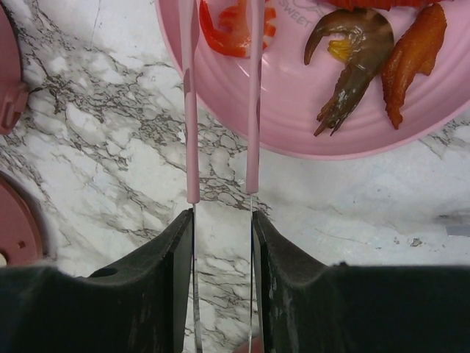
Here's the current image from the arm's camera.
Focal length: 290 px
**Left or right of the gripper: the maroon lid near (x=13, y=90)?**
left

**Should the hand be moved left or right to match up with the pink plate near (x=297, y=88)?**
right

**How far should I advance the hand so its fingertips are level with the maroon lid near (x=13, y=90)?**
10.0 centimetres

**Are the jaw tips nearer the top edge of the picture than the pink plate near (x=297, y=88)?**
no

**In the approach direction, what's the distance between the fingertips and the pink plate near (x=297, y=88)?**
8.2 centimetres

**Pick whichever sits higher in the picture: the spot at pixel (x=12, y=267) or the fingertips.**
the fingertips

